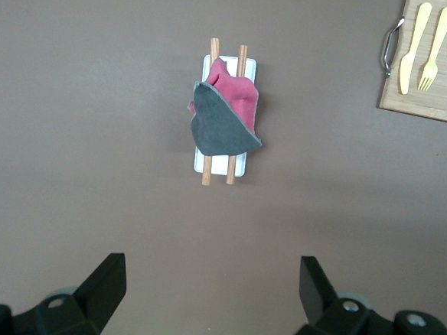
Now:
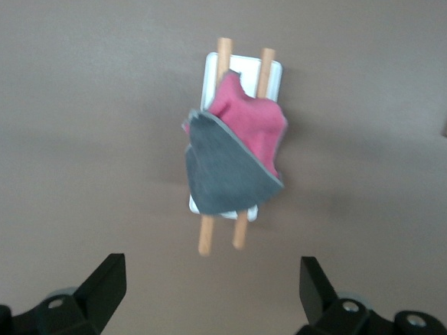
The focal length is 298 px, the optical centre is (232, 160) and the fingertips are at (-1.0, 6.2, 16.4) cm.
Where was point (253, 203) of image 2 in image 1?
[239, 151]
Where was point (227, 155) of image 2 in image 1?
[219, 111]
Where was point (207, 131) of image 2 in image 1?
[205, 95]
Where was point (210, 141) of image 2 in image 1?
[207, 102]
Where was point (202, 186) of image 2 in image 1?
[203, 134]
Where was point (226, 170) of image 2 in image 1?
[219, 122]
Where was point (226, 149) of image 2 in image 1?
[218, 107]
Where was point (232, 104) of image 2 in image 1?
[220, 76]
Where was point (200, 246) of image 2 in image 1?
[203, 179]
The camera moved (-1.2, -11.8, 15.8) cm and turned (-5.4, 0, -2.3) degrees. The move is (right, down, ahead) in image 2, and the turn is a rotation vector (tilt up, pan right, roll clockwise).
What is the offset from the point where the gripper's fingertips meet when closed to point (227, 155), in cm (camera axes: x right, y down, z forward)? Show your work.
In image 1: (219, 111)
Lens distortion: small
Without the rotation = (219, 111) rotated by (5.4, 0, 2.3) degrees = (221, 81)
Parallax in y = 81 - 155 = -74 px
Pixels from centre = 81 - 160 = -79 px
Depth = (focal length × move down - pixels from centre × move ahead) / parallax = (298 × (-11.8) - (-79) × 15.8) / (-74) = (-3516.4 - (-1248.2)) / (-74) = -2268.2 / (-74) = 30.7 cm
Right of the camera = (x - centre x) × depth / focal length = (227 - 232) × 30.7 / 298 = -0.5 cm
Down from the camera = (y - centre y) × depth / focal length = (155 - 160) × 30.7 / 298 = -0.5 cm
Offset = (right, down, depth) - fingertips = (-0.5, -0.5, 30.7) - (-1.0, 6.2, 16.4) = (0.5, -6.7, 14.3) cm
Between the fingers? no
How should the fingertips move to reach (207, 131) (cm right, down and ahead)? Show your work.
In image 1: (205, 95)
Lens distortion: small
Without the rotation = (205, 95) rotated by (5.4, 0, 2.3) degrees = (208, 64)
Parallax in y = 64 - 131 = -67 px
Pixels from centre = 64 - 160 = -96 px
Depth = (focal length × move down - pixels from centre × move ahead) / parallax = (298 × (-11.8) - (-96) × 15.8) / (-67) = (-3516.4 - (-1516.8)) / (-67) = -1999.6 / (-67) = 29.8 cm
Right of the camera = (x - centre x) × depth / focal length = (207 - 232) × 29.8 / 298 = -2.5 cm
Down from the camera = (y - centre y) × depth / focal length = (131 - 160) × 29.8 / 298 = -2.9 cm
Offset = (right, down, depth) - fingertips = (-2.5, -2.9, 29.8) - (-1.0, 6.2, 16.4) = (-1.5, -9.1, 13.4) cm
Between the fingers? no
